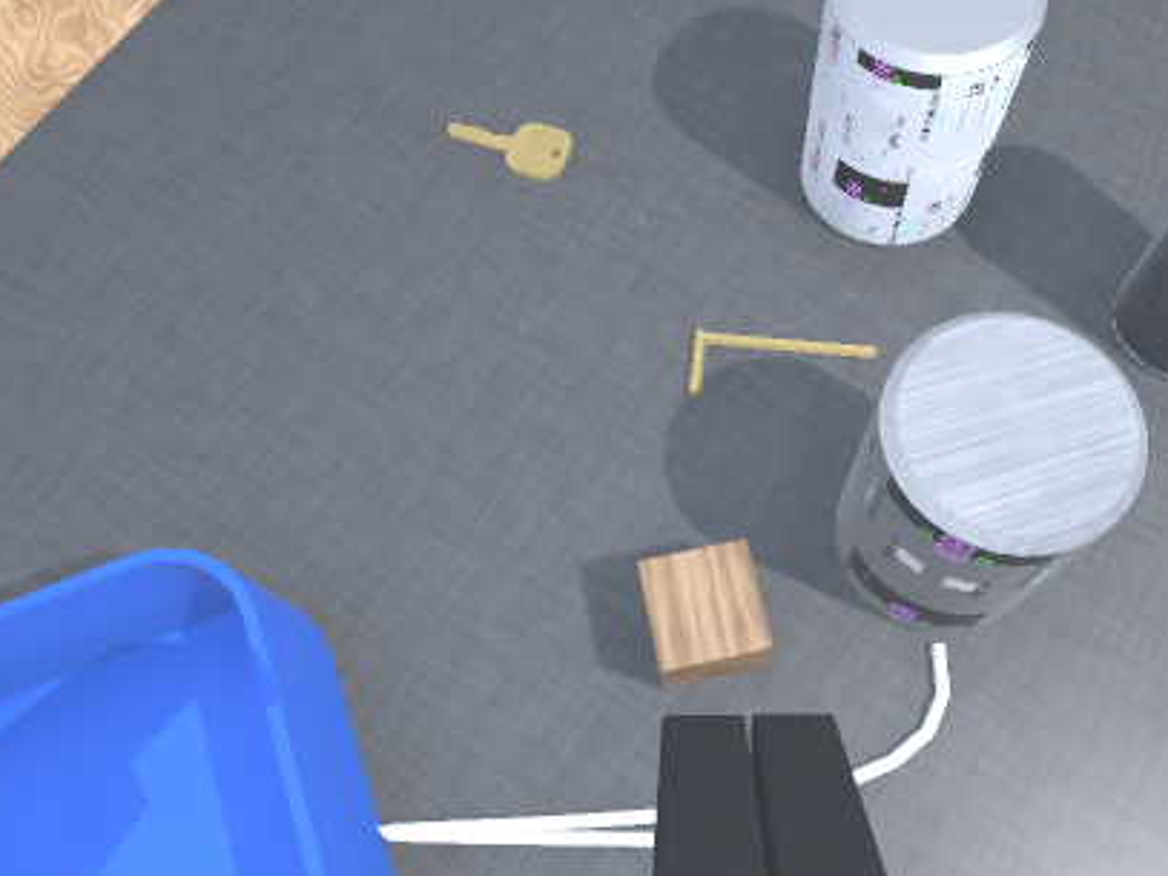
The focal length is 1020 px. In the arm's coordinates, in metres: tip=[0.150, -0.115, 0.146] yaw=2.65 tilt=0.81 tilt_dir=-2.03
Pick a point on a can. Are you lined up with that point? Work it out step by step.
Can: at (985, 469)
Where the gripper would land if it went straight down: (716, 822)
Error right in the image: about 0.075 m
Error up in the image: about 0.085 m
Image right, in the arm's axes = (cos(yaw), sin(yaw)) = (cos(2.65), sin(2.65)) = (-0.882, 0.472)
Image up, in the arm's axes = (-sin(yaw), cos(yaw)) = (-0.472, -0.882)
Move = error right * image right + error up * image up = 0.075 * (-0.882, 0.472) + 0.085 * (-0.472, -0.882) = (-0.106, -0.040) m
New position = tip + move = (0.150, -0.115) + (-0.106, -0.040) = (0.044, -0.155) m
Distance to move = sqrt((-0.106)^2 + (-0.040)^2) = 0.113 m
Lined up (within 0.02 m)? 0.113 >= 0.02, so no
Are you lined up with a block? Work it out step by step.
Block: at (704, 613)
Where the gripper would land if it went straight down: (716, 822)
Error right in the image: about -0.002 m
Error up in the image: about 0.063 m
Image right, in the arm's axes = (cos(yaw), sin(yaw)) = (cos(2.65), sin(2.65)) = (-0.882, 0.472)
Image up, in the arm's axes = (-sin(yaw), cos(yaw)) = (-0.472, -0.882)
Move = error right * image right + error up * image up = -0.002 * (-0.882, 0.472) + 0.063 * (-0.472, -0.882) = (-0.028, -0.057) m
New position = tip + move = (0.150, -0.115) + (-0.028, -0.057) = (0.122, -0.172) m
Distance to move = sqrt((-0.028)^2 + (-0.057)^2) = 0.064 m
Lined up (within 0.02 m)? 0.064 >= 0.02, so no
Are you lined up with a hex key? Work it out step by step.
Hex key: at (764, 343)
Where the gripper would land if it went straight down: (716, 822)
Error right in the image: about 0.026 m
Error up in the image: about 0.181 m
Image right, in the arm's axes = (cos(yaw), sin(yaw)) = (cos(2.65), sin(2.65)) = (-0.882, 0.472)
Image up, in the arm's axes = (-sin(yaw), cos(yaw)) = (-0.472, -0.882)
Move = error right * image right + error up * image up = 0.026 * (-0.882, 0.472) + 0.181 * (-0.472, -0.882) = (-0.108, -0.147) m
New position = tip + move = (0.150, -0.115) + (-0.108, -0.147) = (0.042, -0.262) m
Distance to move = sqrt((-0.108)^2 + (-0.147)^2) = 0.182 m
Lined up (within 0.02 m)? 0.182 >= 0.02, so no
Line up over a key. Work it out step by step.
Key: at (523, 147)
Where the gripper would land if it went straight down: (716, 822)
Error right in the image: about -0.075 m
Error up in the image: about 0.283 m
Image right, in the arm's axes = (cos(yaw), sin(yaw)) = (cos(2.65), sin(2.65)) = (-0.882, 0.472)
Image up, in the arm's axes = (-sin(yaw), cos(yaw)) = (-0.472, -0.882)
Move = error right * image right + error up * image up = -0.075 * (-0.882, 0.472) + 0.283 * (-0.472, -0.882) = (-0.067, -0.285) m
New position = tip + move = (0.150, -0.115) + (-0.067, -0.285) = (0.083, -0.400) m
Distance to move = sqrt((-0.067)^2 + (-0.285)^2) = 0.293 m
Lined up before the move (within 0.02 m)? 0.293 >= 0.02, so no
